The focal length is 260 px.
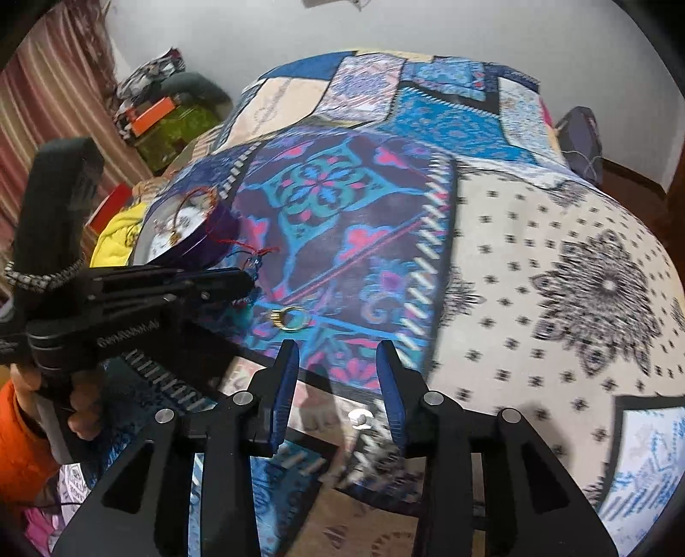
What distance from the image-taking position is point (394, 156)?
20.4cm

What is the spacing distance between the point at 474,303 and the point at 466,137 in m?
0.368

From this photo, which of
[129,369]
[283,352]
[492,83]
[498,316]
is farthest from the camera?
[492,83]

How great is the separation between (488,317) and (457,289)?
0.087ft

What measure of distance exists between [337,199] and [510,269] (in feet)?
0.428

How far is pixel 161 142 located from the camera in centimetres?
117.8

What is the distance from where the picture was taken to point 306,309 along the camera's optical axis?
0.166 metres

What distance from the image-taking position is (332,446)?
117 mm

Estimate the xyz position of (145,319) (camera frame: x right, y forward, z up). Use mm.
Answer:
(-83, 95, -16)

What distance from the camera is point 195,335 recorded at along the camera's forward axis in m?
0.168

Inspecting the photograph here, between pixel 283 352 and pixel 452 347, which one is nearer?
pixel 283 352

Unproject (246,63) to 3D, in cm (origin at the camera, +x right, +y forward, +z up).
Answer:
(-50.9, 108.0, 128.3)

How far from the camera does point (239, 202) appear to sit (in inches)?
9.14

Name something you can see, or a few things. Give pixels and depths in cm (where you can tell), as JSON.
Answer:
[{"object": "orange box", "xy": [150, 120], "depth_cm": 101.4}, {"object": "yellow cloth", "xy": [115, 239], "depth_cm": 42.9}, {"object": "gold ring", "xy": [291, 319]}, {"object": "patchwork bedspread", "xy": [534, 239], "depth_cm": 13.9}]

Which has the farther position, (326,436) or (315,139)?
(315,139)

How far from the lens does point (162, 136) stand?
1137mm

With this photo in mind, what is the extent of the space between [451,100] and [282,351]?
57.8 cm

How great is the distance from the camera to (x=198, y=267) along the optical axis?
0.197 meters
